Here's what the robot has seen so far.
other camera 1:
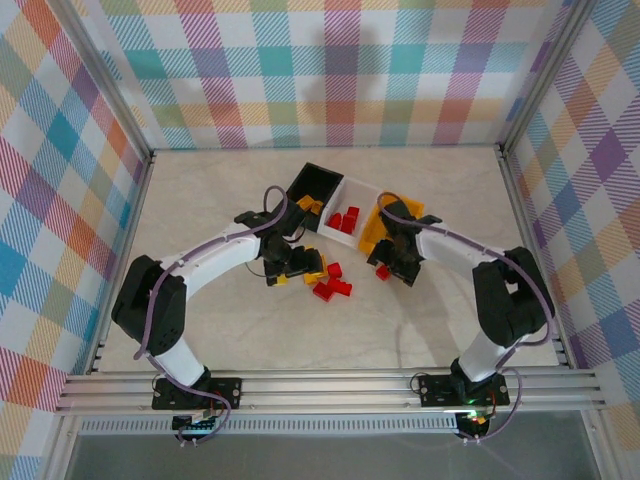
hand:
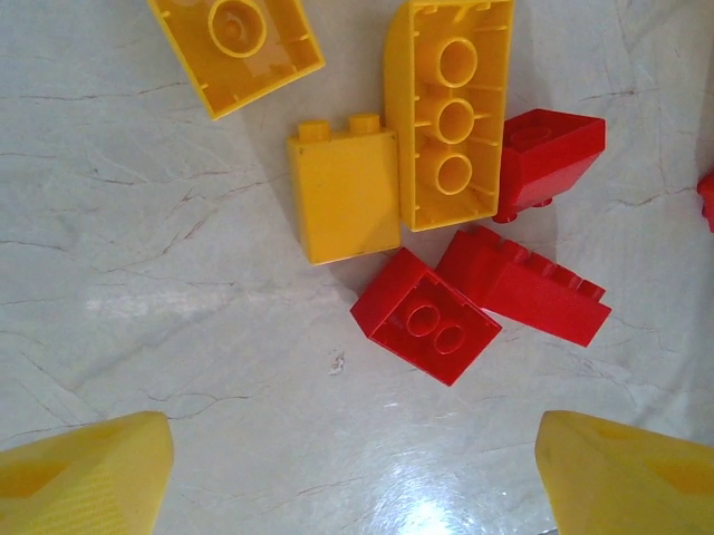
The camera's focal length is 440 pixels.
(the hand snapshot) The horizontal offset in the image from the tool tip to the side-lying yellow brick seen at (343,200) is 3 mm left.
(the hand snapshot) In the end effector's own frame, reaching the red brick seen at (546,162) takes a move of 59 mm right, 43 mm up and 66 mm forward.
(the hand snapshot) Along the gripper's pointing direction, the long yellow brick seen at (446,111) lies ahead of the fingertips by 70 mm.
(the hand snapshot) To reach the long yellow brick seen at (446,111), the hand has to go right.
